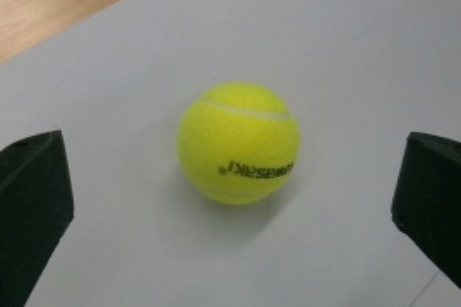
The real-world width of the ball is close to 6.3 cm.
